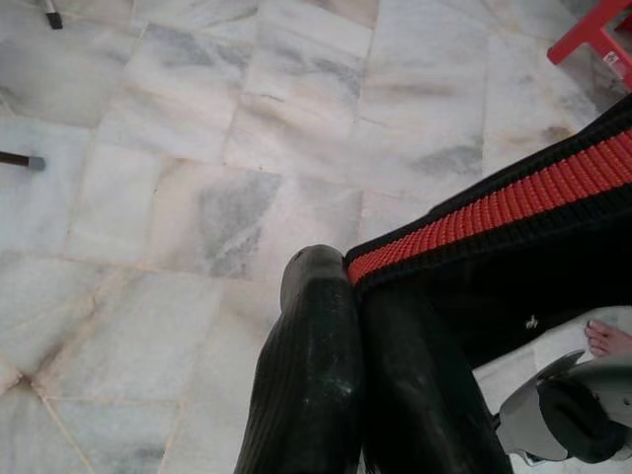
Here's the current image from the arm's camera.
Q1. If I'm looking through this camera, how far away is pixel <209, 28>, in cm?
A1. 96.8 centimeters

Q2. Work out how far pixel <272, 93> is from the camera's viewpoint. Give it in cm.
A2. 92.6 centimeters

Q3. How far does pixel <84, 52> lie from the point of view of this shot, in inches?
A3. 35.1 inches

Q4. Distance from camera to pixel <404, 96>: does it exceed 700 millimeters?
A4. yes

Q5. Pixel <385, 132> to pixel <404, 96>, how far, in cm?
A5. 12.4 centimeters

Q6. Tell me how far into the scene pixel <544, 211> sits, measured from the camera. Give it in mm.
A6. 61 millimeters

